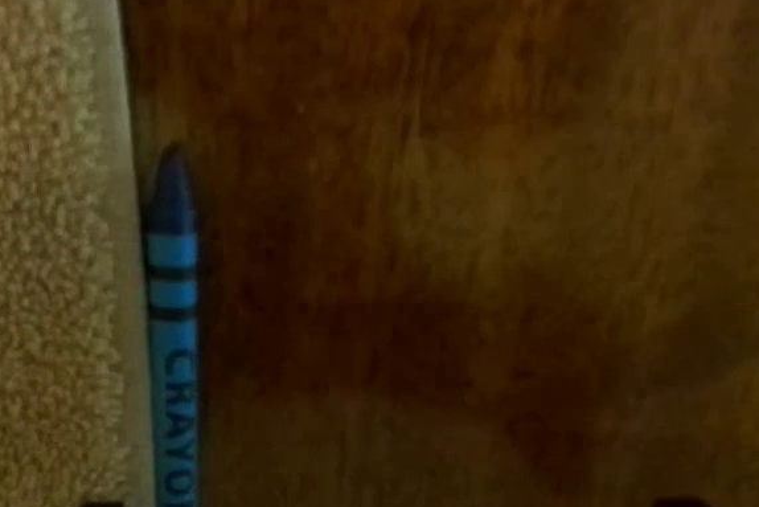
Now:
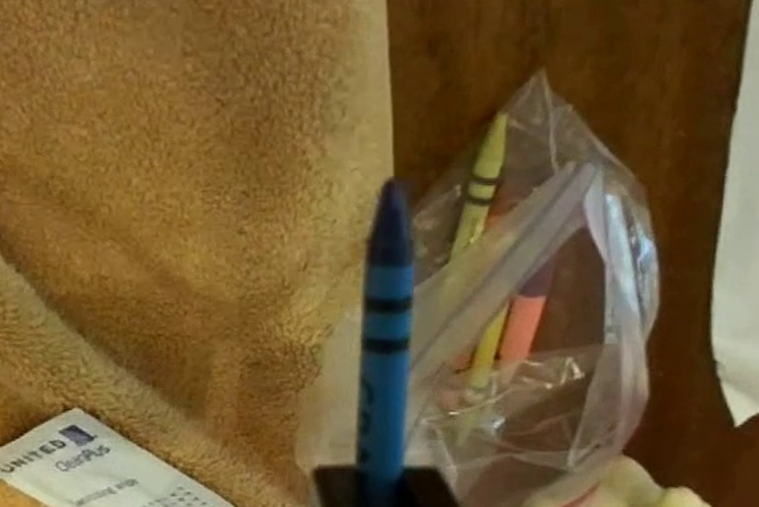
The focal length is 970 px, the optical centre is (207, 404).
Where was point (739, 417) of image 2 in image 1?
out of view
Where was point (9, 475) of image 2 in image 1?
out of view
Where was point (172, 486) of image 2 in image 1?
out of view
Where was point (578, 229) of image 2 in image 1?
out of view
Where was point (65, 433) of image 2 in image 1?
out of view
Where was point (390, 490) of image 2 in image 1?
on the gripper
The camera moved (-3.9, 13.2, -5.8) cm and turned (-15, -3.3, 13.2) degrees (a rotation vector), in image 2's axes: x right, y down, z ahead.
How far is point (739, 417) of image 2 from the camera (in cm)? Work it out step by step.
Match in image 1: out of view, so can't triangulate
Depth by eye ≈ 36.3 cm
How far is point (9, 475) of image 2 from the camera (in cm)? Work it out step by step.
Match in image 1: out of view, so can't triangulate
Depth by eye ≈ 34.2 cm
